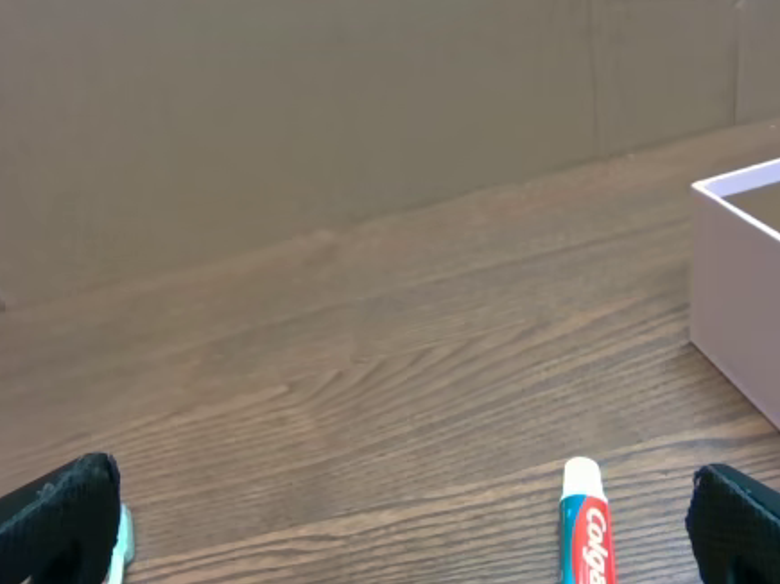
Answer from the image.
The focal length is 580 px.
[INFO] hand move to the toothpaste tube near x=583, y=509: right 7 cm / down 12 cm / forward 11 cm
